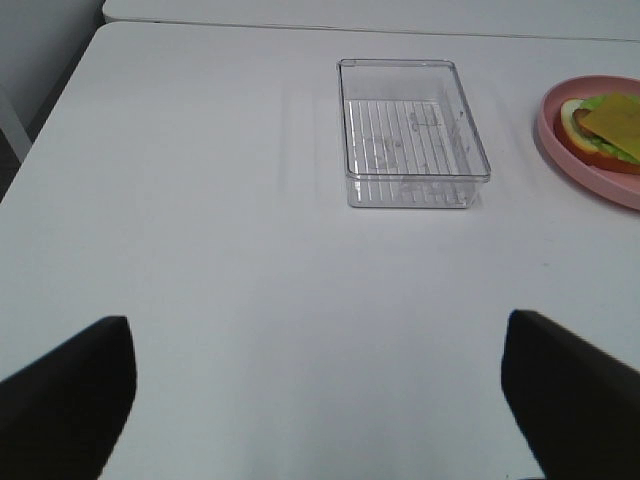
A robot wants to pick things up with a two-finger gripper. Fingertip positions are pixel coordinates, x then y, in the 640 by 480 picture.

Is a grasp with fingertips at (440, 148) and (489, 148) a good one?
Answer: Yes

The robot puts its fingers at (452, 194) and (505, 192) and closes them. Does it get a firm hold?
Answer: No

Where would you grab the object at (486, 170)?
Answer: [[442, 148], [486, 144]]

